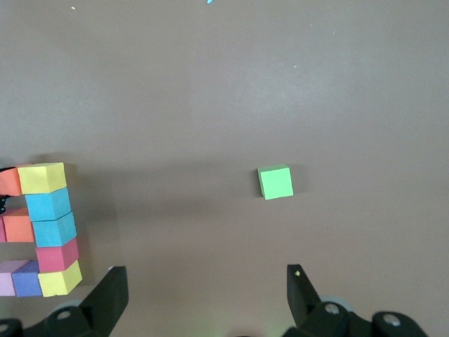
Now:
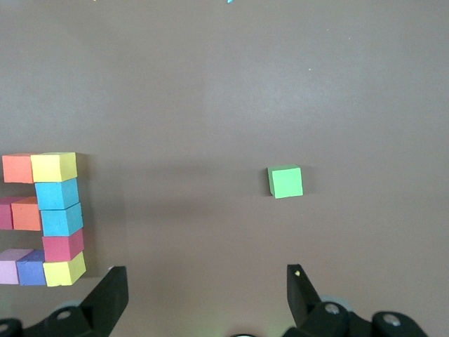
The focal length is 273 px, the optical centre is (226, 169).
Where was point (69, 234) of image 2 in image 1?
[62, 244]
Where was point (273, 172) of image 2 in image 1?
[262, 173]
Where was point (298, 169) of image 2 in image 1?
[287, 169]
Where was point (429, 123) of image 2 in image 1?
[421, 115]
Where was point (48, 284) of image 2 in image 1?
[44, 295]
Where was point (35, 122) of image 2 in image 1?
[23, 134]
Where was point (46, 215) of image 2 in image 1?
[38, 226]
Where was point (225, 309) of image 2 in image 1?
[223, 312]
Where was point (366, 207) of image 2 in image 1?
[360, 204]
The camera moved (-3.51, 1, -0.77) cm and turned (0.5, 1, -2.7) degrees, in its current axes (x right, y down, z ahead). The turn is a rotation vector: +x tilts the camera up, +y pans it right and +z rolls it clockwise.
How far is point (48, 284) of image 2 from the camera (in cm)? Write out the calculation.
Match in image 1: (44, 295)
Lens distortion: small
With the camera's turn undone = (44, 295) rotated by (-0.5, -1, 2.7) degrees = (30, 290)
Shift in x = 30 − 48 = -18 px
Pixels from centre = 30 − 226 = -196 px
Depth = (focal length × move right − pixels from centre × move ahead) ÷ shift = (273 × (-3.51) − (-196) × (-0.77)) ÷ (-18) = (-958.23 − 150.92) ÷ (-18) = -1109.15 ÷ (-18) = 61.6 cm
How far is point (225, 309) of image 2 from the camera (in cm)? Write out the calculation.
Match in image 1: (223, 312)
Lens distortion: small
With the camera's turn undone = (223, 312) rotated by (-0.5, -1, 2.7) degrees = (211, 315)
Shift in x = 211 − 225 = -14 px
Pixels from centre = 211 − 226 = -15 px
Depth = (focal length × move right − pixels from centre × move ahead) ÷ shift = (273 × (-3.51) − (-15) × (-0.77)) ÷ (-14) = (-958.23 − 11.55) ÷ (-14) = -969.78 ÷ (-14) = 69.3 cm
